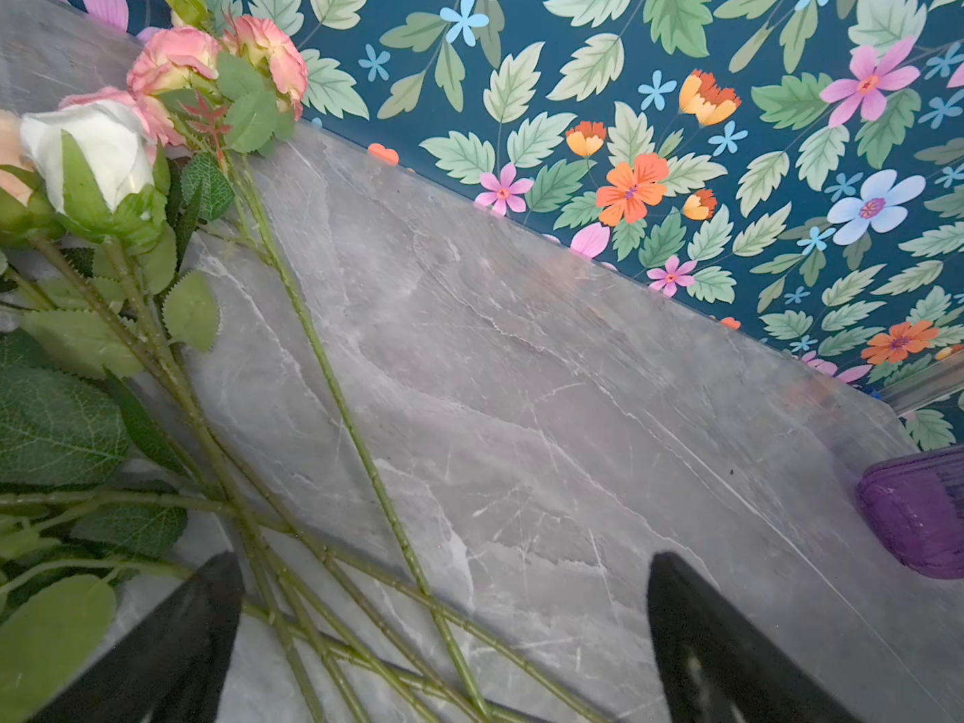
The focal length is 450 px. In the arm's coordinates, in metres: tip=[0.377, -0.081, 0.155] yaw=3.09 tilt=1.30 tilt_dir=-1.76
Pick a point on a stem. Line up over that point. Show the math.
Stem: at (260, 208)
Spot straight below the gripper: (297, 689)
Gap right in the picture ≈ -0.090 m
Gap up in the picture ≈ 0.246 m
Picture right, in the arm's axes = (cos(yaw), sin(yaw)) = (cos(3.09), sin(3.09)) = (-0.999, 0.052)
Picture up, in the arm's axes = (-sin(yaw), cos(yaw)) = (-0.052, -0.999)
Move = gap right · picture right + gap up · picture up = -0.090 · (-0.999, 0.052) + 0.246 · (-0.052, -0.999) = (0.077, -0.250) m
Goal = tip + move = (0.377, -0.081) + (0.077, -0.250) = (0.454, -0.331) m
Distance to move = √(0.077² + (-0.250)²) = 0.262 m
Lined up before the move (within 0.02 m)? 0.262 ≥ 0.02, so no
